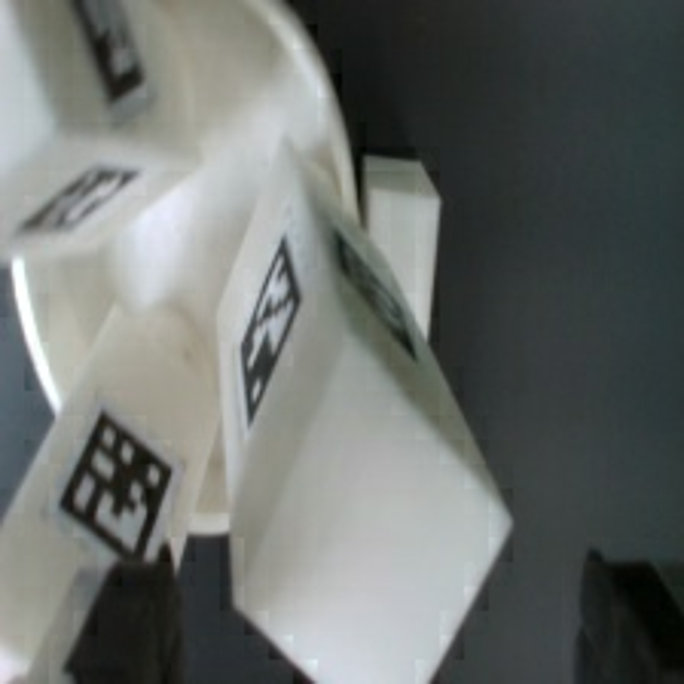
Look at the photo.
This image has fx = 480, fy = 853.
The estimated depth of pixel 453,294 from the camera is 17.9 cm.
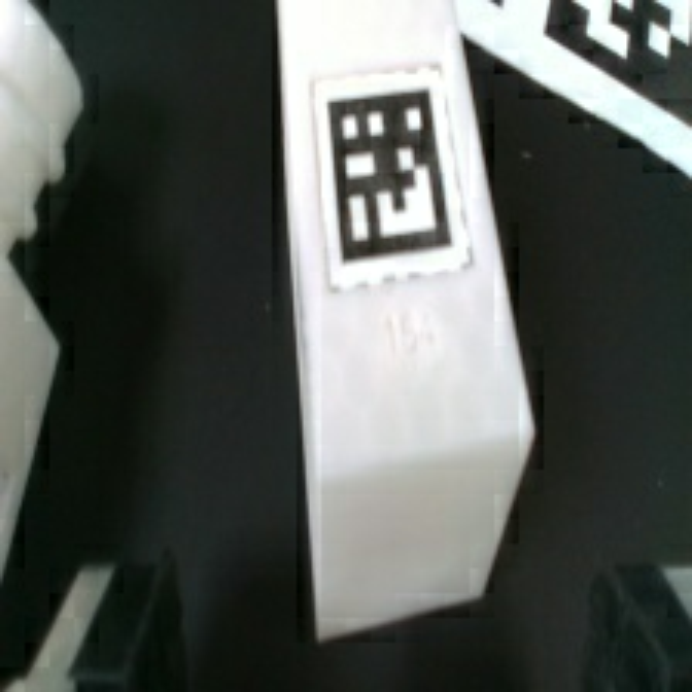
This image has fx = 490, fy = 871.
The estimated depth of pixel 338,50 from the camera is 9.3 cm.
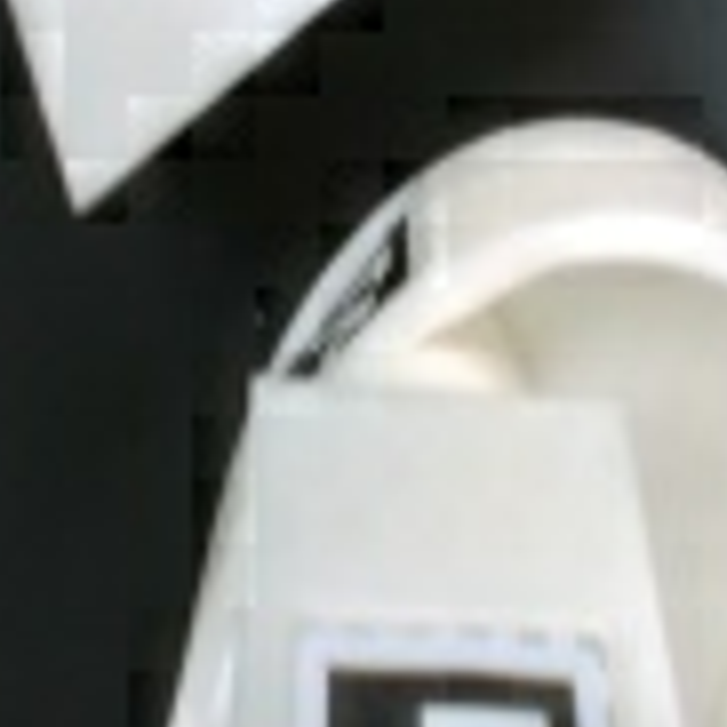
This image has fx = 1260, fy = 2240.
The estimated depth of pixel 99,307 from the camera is 16.1 cm.
